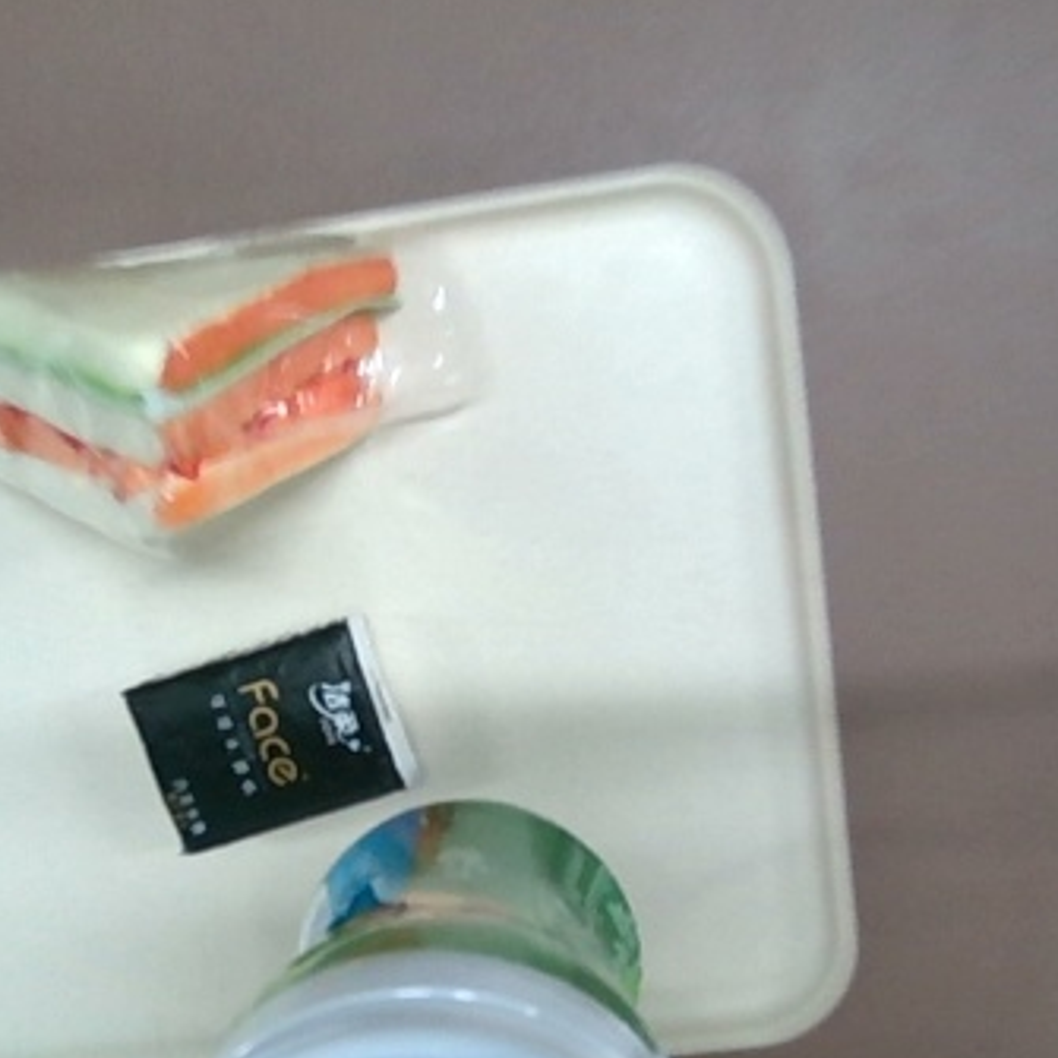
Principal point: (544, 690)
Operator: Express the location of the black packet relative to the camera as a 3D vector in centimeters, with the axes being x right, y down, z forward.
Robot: [-7.7, 1.3, 35.8]
